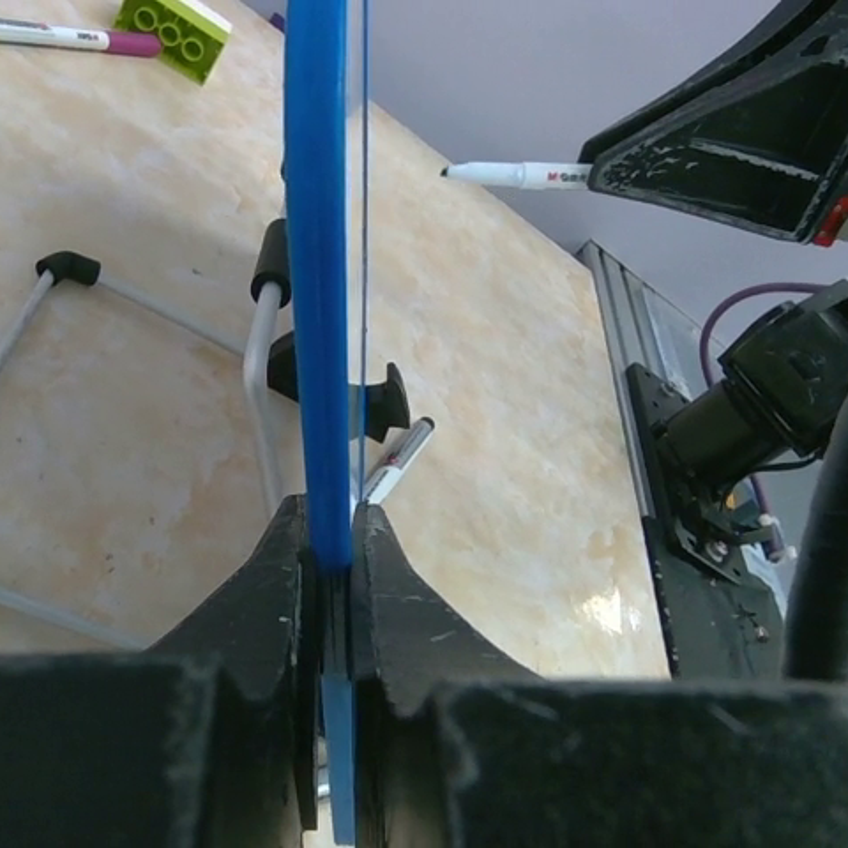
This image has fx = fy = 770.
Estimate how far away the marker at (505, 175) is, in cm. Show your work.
True size ≈ 5.6 cm
Endpoints: (442, 175), (589, 175)
Size in pixels = 589 - 442 = 147 px
Depth = focal length * true size / size in pixels = 770 * 5.6 / 147 = 29.3 cm
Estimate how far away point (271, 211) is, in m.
0.443
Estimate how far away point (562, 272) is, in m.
0.674
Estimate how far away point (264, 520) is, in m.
0.293
